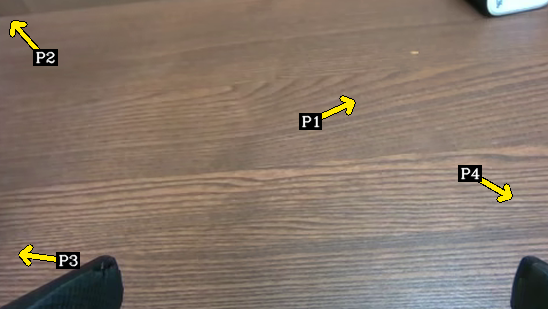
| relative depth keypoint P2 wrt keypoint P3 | 32 centimetres. |
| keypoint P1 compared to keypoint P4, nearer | Keypoint P4. |
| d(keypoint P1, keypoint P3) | 29 centimetres. |
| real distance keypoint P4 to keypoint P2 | 72 centimetres. |
